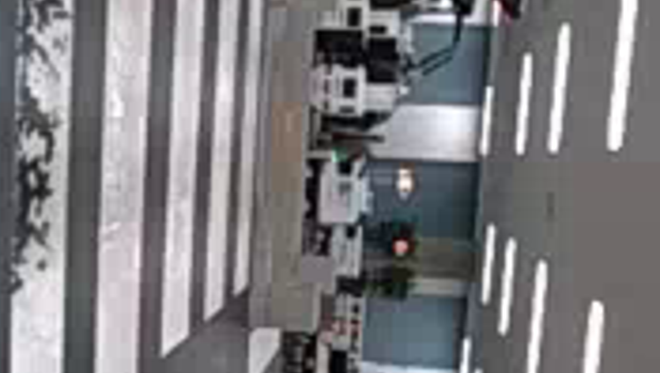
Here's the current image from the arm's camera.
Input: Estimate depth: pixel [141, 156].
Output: around 357 cm
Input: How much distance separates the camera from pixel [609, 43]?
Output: around 691 cm
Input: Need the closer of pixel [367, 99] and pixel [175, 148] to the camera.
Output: pixel [175, 148]
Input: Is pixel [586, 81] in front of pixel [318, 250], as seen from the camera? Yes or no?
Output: yes
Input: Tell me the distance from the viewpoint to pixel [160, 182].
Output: around 386 cm
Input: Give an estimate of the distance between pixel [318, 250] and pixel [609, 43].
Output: around 409 cm
